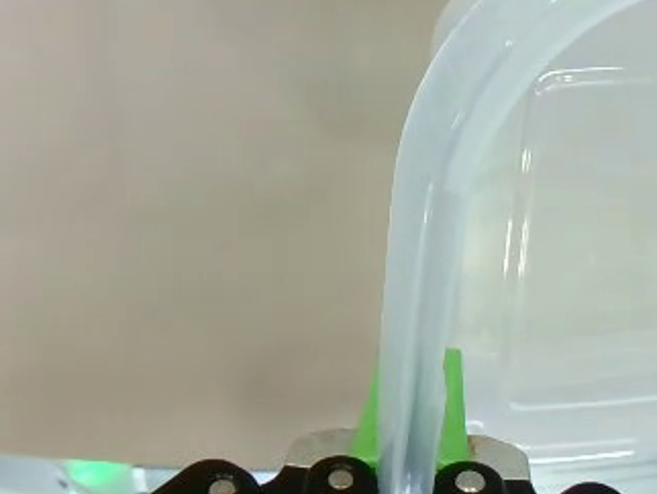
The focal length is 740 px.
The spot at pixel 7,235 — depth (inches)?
13.5 inches

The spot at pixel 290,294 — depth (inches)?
14.1 inches

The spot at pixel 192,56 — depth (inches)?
12.4 inches

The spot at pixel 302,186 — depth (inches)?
13.3 inches

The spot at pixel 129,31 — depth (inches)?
12.2 inches

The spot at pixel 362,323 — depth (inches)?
14.4 inches

